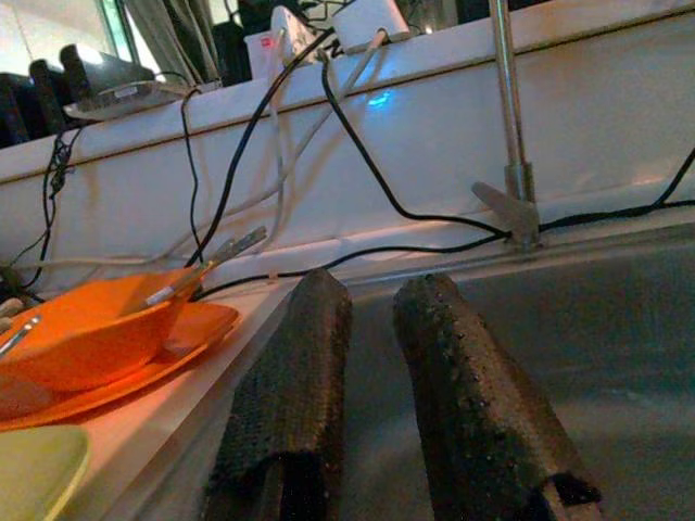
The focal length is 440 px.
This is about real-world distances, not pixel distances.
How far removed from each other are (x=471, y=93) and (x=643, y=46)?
0.17m

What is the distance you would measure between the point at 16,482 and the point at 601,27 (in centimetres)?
56.1

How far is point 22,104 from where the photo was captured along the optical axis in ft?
1.99

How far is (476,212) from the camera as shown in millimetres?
482

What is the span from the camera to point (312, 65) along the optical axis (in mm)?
463

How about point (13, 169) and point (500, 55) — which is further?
point (13, 169)

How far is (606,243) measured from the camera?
1.361ft

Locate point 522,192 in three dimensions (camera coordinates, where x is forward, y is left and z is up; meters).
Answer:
(0.433, -0.177, 0.064)

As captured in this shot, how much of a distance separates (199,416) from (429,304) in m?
0.23

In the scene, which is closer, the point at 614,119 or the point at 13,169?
the point at 614,119

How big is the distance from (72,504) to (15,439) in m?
0.07

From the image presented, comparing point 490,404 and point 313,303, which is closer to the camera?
point 490,404

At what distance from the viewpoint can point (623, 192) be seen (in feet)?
1.53

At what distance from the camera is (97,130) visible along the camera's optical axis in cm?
52.4

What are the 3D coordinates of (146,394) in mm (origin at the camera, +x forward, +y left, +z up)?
(317, 146, -101)

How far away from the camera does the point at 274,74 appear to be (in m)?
0.47

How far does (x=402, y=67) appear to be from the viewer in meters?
0.45

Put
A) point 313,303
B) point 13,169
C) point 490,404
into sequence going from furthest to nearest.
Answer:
point 13,169 > point 313,303 > point 490,404

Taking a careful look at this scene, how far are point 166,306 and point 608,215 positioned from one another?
44.9 cm

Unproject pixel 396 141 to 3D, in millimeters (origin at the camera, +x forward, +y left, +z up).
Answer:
(472, -55, 125)

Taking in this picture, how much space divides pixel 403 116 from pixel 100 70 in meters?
0.42

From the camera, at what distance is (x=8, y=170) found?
564mm

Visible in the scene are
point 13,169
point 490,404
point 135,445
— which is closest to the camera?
point 490,404
